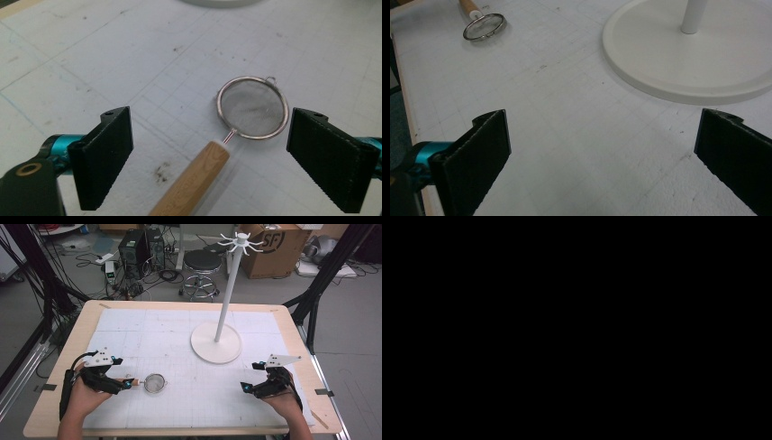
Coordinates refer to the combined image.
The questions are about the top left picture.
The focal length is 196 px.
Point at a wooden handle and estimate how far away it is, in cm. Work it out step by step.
Position in the image: (194, 179)
Opposite edges: (179, 175), (203, 195)
Span in pixels = √((203 - 179)² + (195 - 175)²) = 31 px
Actual span ≈ 2.3 cm
Distance = focal length · actual span / span in pixels = 196 · 2.3 / 31 = 14.5 cm
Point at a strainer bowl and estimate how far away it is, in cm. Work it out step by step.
Position in the image: (252, 108)
Opposite edges: (217, 111), (286, 104)
Span in pixels = √((286 - 217)² + (111 - 104)²) = 69 px
Actual span ≈ 7.5 cm
Distance = focal length · actual span / span in pixels = 196 · 7.5 / 69 = 21.3 cm
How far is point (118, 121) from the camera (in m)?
0.089
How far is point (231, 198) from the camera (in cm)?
16.1
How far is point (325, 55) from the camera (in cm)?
25.3
